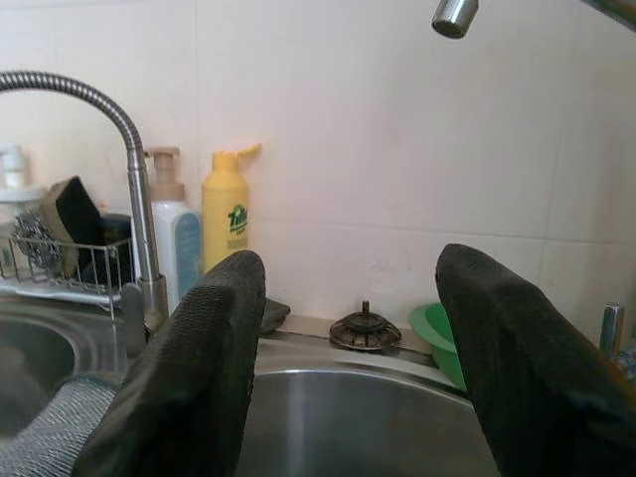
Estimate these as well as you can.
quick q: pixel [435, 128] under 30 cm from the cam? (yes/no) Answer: No
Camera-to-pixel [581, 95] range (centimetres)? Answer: Looks like 38.9 cm.
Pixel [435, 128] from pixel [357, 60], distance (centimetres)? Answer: Just about 11.1 cm.
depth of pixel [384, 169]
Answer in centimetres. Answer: Estimated at 44.0 cm.
